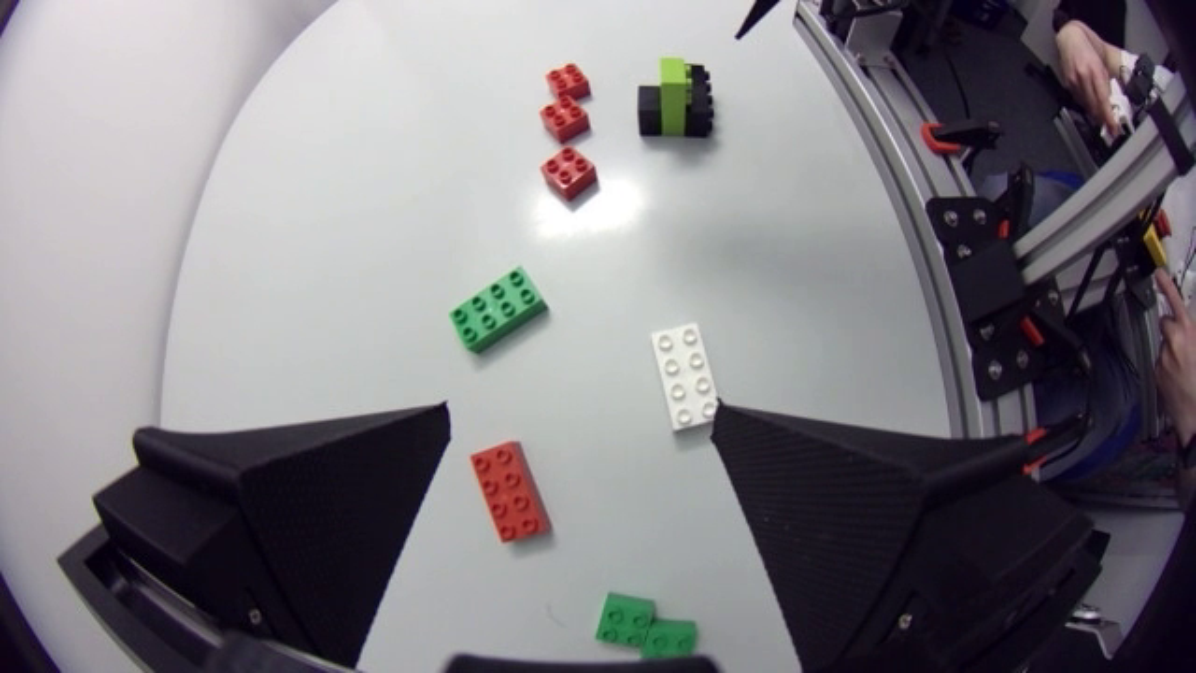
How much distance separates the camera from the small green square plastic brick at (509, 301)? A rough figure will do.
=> Approximately 29 cm
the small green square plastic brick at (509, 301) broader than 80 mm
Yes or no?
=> No
